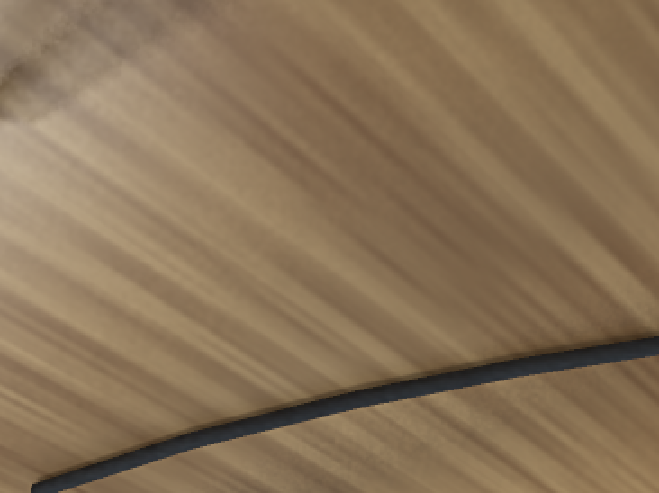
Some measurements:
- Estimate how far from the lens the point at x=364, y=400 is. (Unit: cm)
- Estimated at 13.1 centimeters.
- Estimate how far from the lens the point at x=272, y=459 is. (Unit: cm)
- Estimated at 14.6 centimeters.
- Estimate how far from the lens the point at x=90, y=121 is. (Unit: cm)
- Estimated at 10.2 centimeters.
